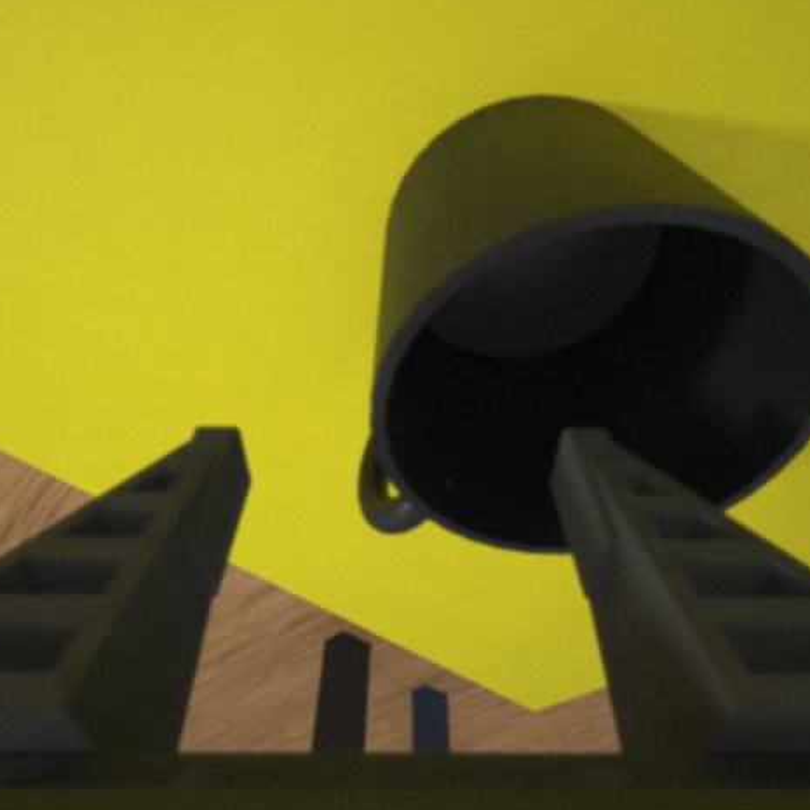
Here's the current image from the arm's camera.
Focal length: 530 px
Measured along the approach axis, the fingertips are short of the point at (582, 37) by 8.6 centimetres.
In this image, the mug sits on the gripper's right.
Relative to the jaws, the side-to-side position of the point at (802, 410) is 7.8 centimetres to the right.
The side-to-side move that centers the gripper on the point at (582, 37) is 4.6 centimetres to the right.
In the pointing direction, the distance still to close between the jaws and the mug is 8.3 centimetres.
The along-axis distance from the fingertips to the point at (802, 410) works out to 0.8 centimetres.
